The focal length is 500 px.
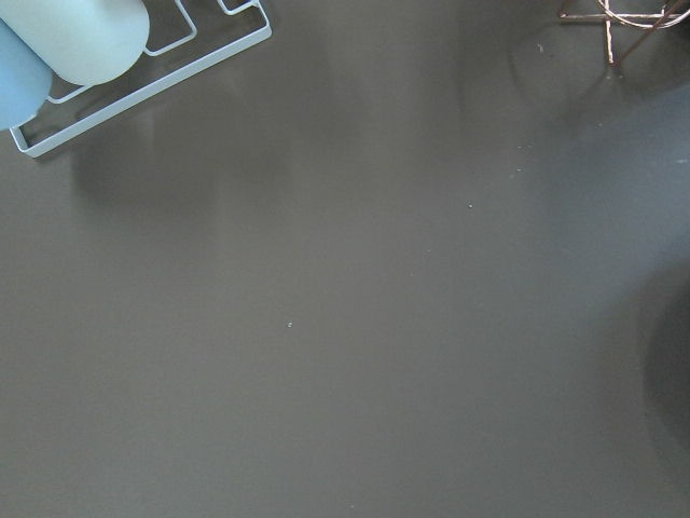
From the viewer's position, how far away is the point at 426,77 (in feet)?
1.36

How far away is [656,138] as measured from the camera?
0.42 meters

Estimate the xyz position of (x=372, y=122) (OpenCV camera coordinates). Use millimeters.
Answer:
(22, -114, 410)

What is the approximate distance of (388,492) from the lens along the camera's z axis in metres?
0.38

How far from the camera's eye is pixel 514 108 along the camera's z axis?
16.35 inches

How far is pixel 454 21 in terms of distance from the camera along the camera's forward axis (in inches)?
16.60

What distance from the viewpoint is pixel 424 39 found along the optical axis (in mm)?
419

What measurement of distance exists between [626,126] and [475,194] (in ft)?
0.47

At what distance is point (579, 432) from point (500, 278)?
13.2 cm

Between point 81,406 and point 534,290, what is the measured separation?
1.184 ft

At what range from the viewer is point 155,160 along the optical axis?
0.40 meters

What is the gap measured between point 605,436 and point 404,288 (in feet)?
0.63

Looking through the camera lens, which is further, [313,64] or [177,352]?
[313,64]

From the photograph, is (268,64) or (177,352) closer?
(177,352)

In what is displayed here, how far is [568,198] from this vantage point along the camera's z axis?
40.8 cm

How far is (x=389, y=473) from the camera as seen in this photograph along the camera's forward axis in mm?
381

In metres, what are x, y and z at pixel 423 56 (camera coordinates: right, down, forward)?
(0.065, -0.171, 0.417)

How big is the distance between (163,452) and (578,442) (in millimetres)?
317

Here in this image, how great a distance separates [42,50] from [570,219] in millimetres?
391

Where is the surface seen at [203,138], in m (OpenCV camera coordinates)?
(-0.115, -0.099, 0.404)

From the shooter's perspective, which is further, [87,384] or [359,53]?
[359,53]
